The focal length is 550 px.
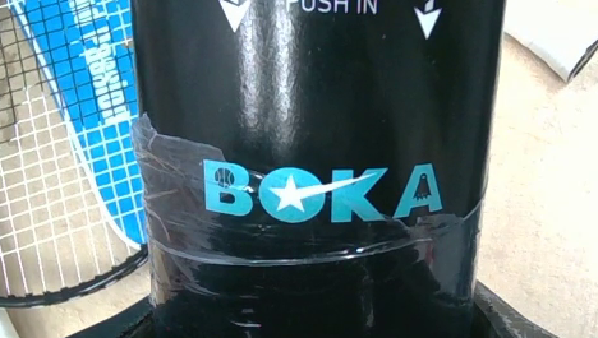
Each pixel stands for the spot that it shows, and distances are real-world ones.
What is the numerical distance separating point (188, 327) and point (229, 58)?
4.3 cm

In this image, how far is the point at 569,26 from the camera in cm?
26.8

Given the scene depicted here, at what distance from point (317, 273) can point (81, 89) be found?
0.954 feet

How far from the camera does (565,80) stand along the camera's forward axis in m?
0.285

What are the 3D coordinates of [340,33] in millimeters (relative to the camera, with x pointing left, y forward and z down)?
(-5, 71, -17)

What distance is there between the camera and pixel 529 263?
269 mm

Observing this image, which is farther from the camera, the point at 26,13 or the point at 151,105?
the point at 26,13

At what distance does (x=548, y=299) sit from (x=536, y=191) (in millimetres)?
56

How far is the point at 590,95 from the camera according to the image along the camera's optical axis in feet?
0.919

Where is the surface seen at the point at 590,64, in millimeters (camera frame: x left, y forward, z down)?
(-158, 284, -57)

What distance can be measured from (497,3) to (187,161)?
0.051 meters

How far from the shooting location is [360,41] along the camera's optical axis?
7.1cm

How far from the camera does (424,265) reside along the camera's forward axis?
84 mm

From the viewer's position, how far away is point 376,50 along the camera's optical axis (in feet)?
0.237

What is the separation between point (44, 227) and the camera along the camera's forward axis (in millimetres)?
321

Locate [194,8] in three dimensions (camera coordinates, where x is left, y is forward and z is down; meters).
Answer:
(0.013, 0.075, -0.021)

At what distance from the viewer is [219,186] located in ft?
0.259

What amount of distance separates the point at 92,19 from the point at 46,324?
180 mm

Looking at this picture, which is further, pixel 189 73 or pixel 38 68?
pixel 38 68

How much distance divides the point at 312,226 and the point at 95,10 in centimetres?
31.3

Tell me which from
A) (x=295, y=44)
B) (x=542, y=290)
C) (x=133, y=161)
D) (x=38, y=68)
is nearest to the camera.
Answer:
(x=295, y=44)

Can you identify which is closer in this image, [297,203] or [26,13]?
[297,203]

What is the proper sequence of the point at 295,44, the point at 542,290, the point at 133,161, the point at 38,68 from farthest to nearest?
the point at 38,68, the point at 133,161, the point at 542,290, the point at 295,44
